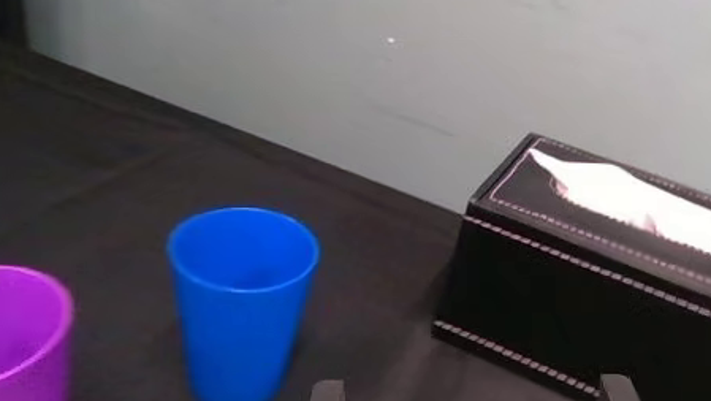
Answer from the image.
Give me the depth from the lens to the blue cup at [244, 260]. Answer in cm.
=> ~31.2 centimetres
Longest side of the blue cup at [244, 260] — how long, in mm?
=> ~94 millimetres
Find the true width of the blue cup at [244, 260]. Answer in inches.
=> ~2.1 inches
